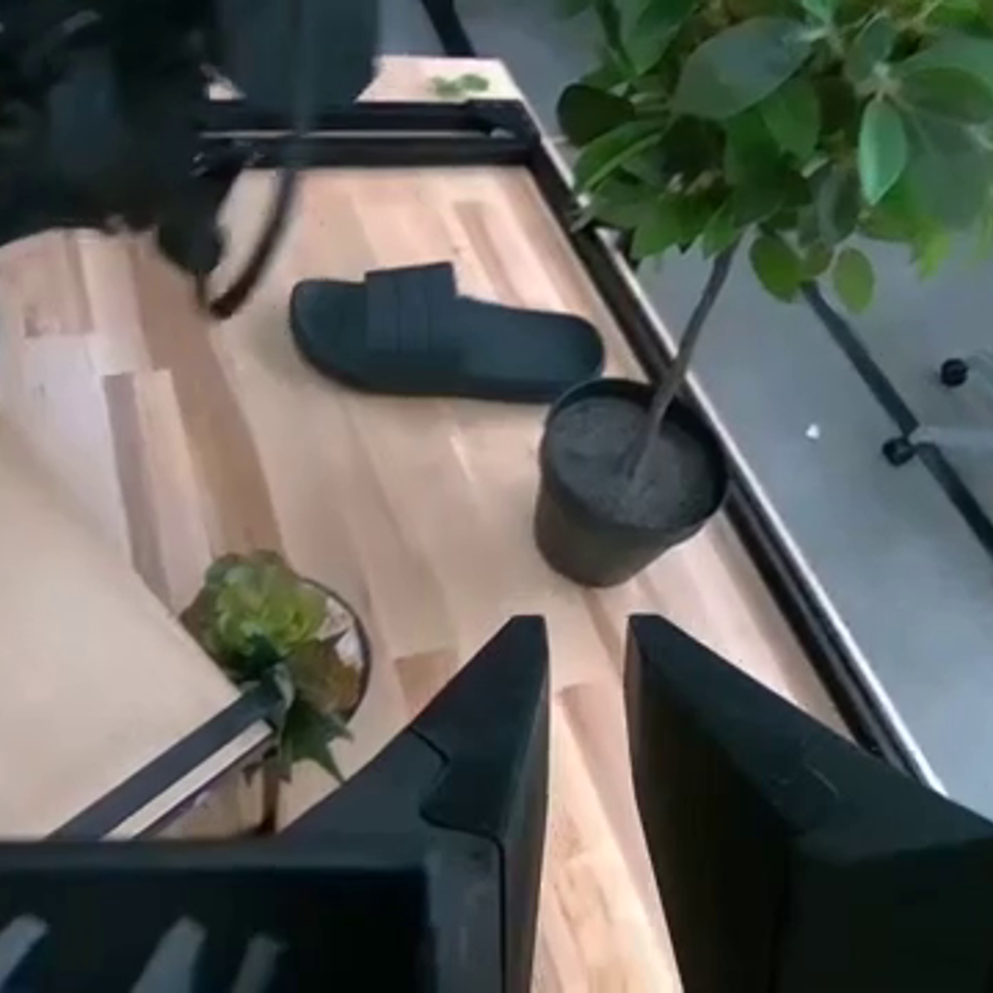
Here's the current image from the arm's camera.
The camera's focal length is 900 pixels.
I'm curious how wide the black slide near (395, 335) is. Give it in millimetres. 100 millimetres
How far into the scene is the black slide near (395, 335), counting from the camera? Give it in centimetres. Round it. 65 centimetres
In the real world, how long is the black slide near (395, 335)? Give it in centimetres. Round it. 25 centimetres
